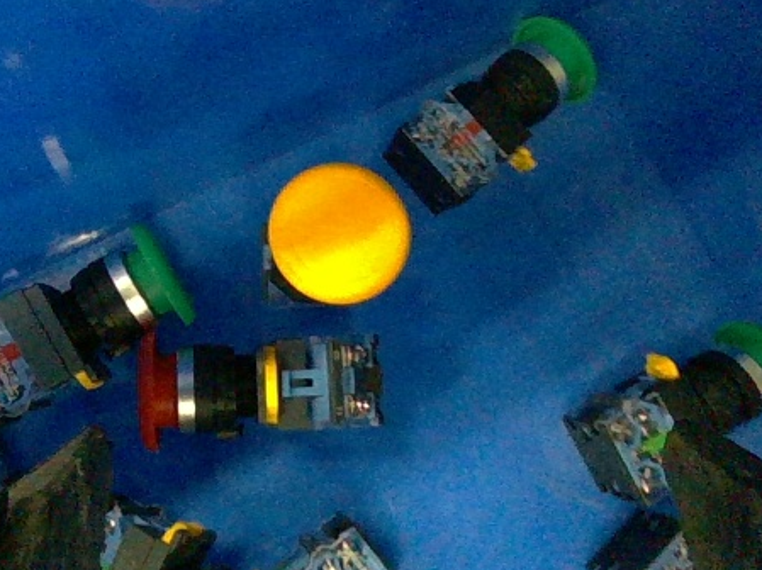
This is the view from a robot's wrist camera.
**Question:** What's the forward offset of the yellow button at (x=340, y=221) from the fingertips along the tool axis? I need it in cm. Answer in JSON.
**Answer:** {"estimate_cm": 8.9}

